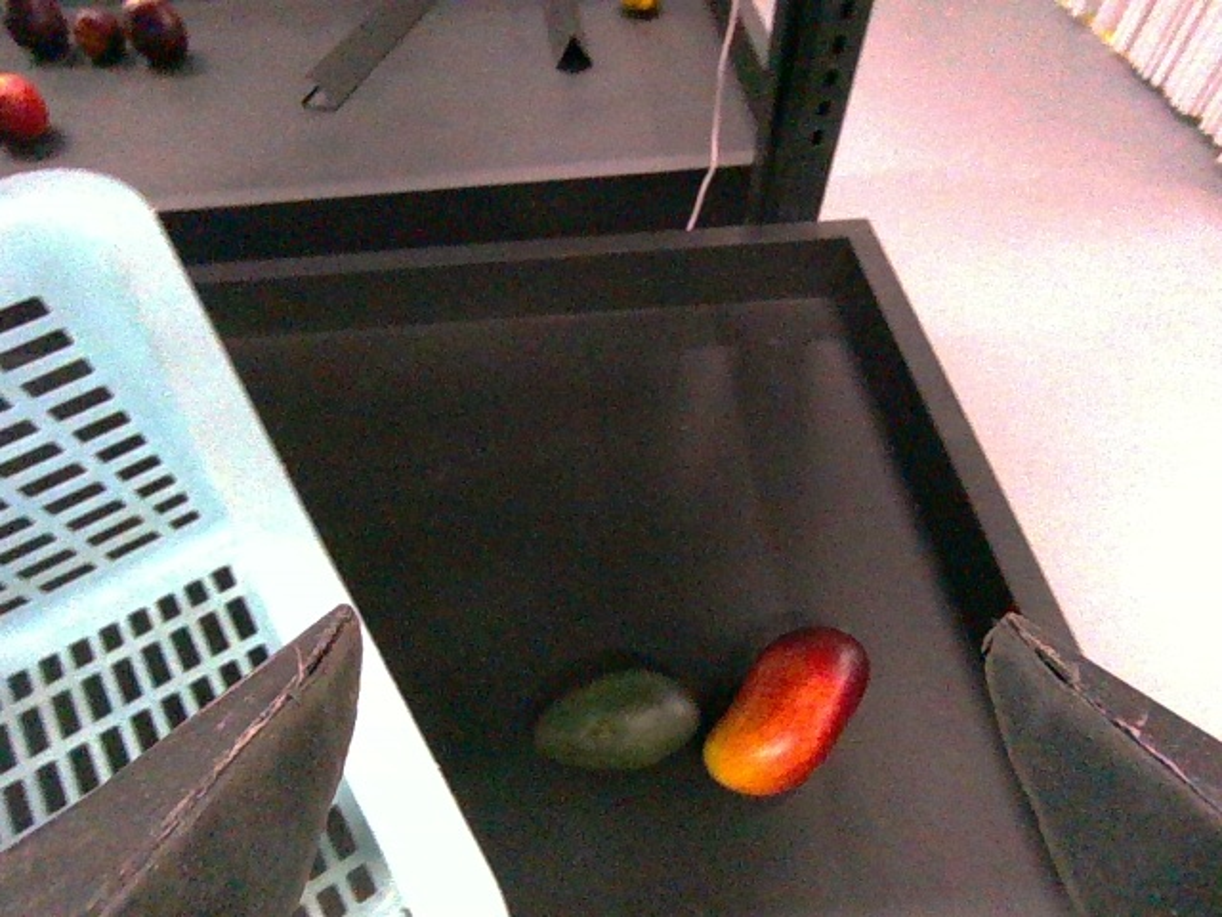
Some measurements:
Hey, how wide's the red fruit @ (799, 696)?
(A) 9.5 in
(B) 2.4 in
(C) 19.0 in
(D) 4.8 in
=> B
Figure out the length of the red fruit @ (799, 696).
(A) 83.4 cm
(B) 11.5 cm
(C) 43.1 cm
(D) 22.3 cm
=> B
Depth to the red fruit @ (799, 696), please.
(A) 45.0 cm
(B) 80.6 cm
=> A
